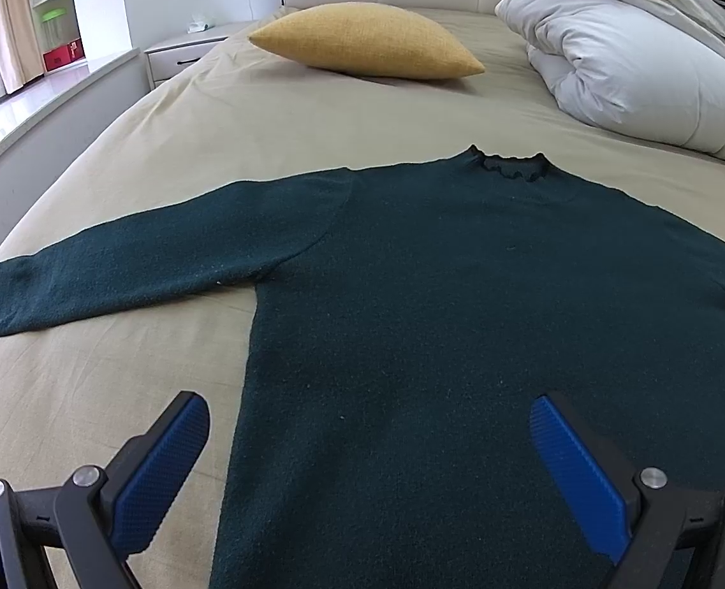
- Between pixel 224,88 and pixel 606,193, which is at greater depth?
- Pixel 224,88 is farther.
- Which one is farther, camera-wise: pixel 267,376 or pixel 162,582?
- Pixel 267,376 is deeper.
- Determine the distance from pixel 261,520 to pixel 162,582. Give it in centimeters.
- That's roughly 6.7 cm.
